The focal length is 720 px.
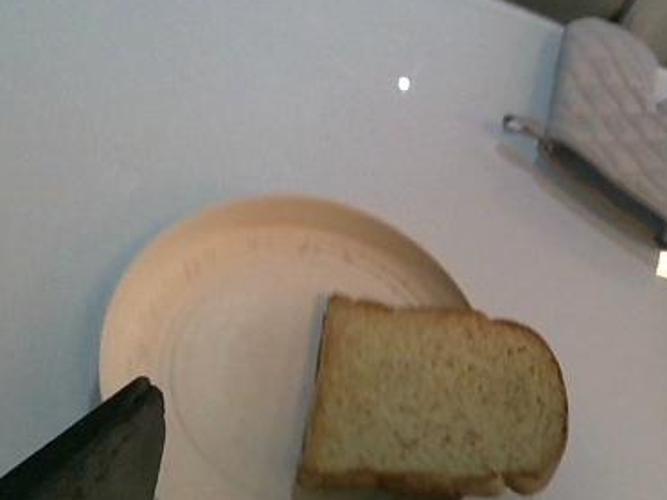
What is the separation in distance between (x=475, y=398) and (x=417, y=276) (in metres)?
0.103

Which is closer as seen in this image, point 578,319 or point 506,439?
point 506,439

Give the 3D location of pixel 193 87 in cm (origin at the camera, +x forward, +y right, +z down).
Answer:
(54.3, -10.3, -12.1)

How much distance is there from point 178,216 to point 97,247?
0.053 metres

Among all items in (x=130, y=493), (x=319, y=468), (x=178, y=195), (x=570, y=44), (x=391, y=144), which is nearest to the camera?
(x=130, y=493)

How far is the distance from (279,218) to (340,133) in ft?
0.418

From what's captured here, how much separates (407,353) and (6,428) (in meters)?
0.203

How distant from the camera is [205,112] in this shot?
52.9 centimetres

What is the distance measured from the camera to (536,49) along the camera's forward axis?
709 mm

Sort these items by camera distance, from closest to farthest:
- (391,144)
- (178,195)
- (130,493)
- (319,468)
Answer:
(130,493), (319,468), (178,195), (391,144)

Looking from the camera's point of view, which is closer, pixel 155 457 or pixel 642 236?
pixel 155 457

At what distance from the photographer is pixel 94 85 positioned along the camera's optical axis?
0.518m

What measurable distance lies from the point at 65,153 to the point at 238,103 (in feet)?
0.434

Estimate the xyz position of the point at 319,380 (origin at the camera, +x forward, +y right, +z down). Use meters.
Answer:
(0.385, -0.007, 0.070)

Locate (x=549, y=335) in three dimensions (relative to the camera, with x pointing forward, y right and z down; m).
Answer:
(0.476, 0.146, 0.058)

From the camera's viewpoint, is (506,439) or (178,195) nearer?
(506,439)

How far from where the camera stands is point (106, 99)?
512mm

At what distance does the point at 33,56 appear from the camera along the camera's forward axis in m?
0.520

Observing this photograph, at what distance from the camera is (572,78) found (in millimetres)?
629

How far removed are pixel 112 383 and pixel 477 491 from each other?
186 mm

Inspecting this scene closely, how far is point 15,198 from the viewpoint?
44.0 centimetres

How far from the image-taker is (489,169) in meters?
0.567

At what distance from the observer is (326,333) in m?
0.405
